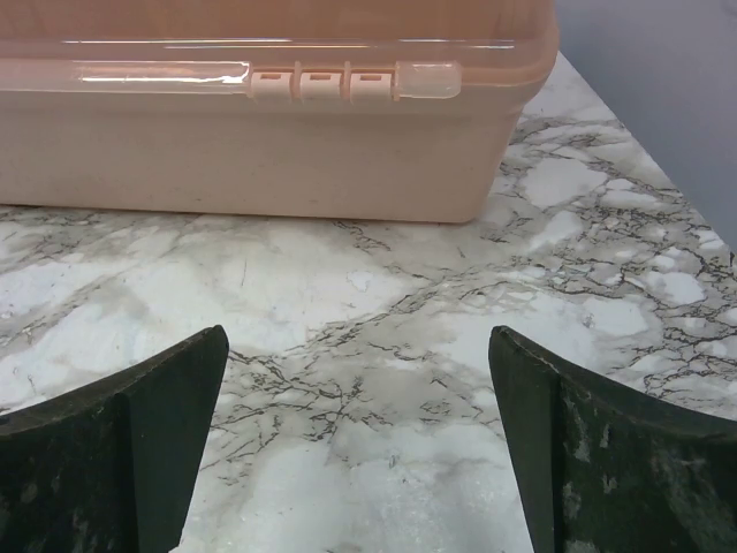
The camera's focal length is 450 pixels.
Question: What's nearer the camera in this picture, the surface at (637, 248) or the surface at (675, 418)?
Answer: surface at (675, 418)

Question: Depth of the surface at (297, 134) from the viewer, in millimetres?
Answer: 210

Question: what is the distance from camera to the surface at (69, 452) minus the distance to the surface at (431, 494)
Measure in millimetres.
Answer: -120

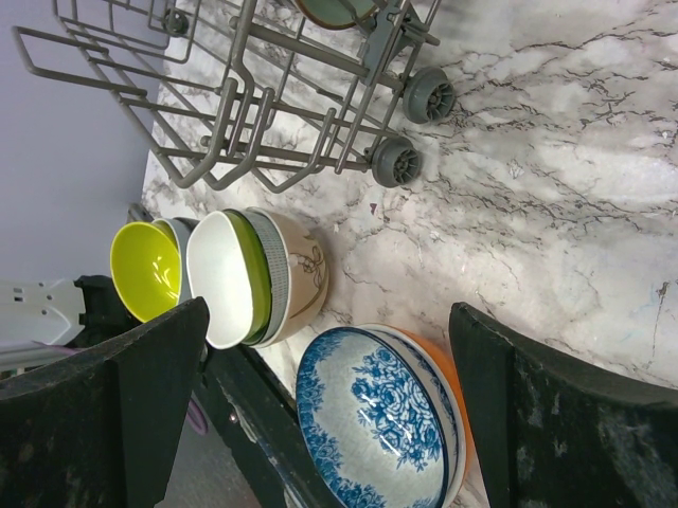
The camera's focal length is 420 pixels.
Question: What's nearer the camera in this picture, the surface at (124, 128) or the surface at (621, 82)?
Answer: surface at (621, 82)

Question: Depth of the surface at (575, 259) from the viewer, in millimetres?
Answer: 224

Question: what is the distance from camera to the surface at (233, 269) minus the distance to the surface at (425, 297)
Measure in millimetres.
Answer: 64

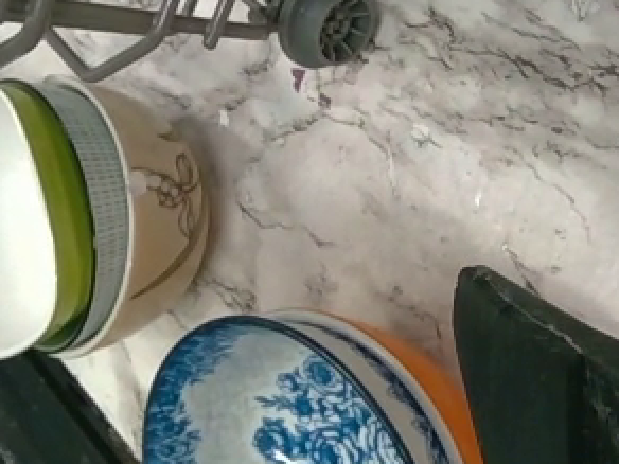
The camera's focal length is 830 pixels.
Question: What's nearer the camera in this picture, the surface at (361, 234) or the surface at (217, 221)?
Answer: surface at (361, 234)

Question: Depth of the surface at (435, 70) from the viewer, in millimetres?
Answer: 288

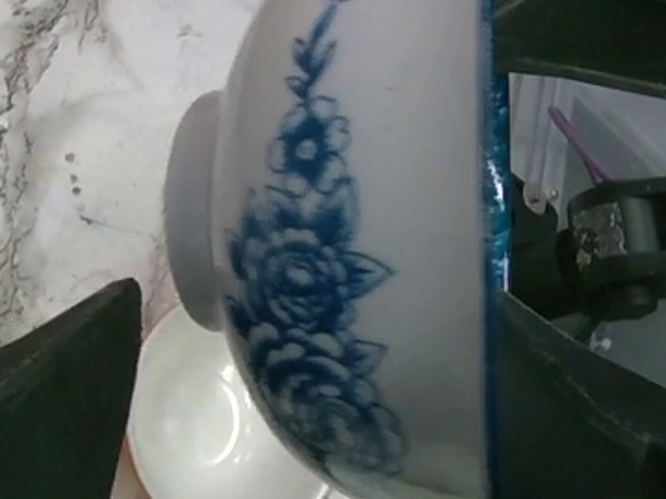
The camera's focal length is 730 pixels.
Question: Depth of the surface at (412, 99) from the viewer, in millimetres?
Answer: 105

